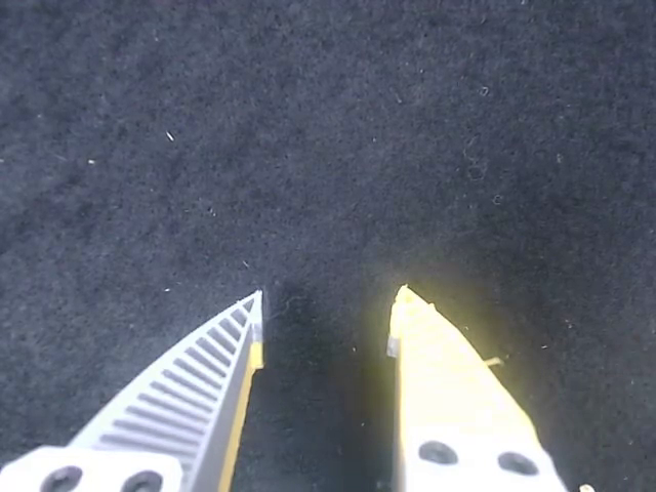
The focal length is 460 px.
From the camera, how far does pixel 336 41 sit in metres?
0.133

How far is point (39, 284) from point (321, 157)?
0.085 meters

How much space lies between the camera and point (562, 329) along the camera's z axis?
143 mm

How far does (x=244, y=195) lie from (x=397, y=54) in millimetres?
60

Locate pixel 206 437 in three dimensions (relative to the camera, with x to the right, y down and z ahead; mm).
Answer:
(-18, 32, 77)

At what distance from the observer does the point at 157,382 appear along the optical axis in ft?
0.293

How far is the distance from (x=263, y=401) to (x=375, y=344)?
36 mm

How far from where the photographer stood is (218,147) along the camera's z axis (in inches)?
5.15

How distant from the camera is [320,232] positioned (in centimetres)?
13.4

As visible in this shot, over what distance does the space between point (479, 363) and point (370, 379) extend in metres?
0.046

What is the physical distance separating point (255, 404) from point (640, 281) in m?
0.123

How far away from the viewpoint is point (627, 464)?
14.6 cm

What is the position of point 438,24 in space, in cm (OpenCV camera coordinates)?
(3.5, -6.3, 13.6)

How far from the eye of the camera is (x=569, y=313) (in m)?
0.143

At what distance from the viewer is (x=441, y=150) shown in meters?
0.137

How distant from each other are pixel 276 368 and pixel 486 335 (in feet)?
0.207

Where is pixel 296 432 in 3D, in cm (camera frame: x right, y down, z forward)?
(-0.6, 5.5, 13.5)

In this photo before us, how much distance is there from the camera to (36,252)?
5.02 inches
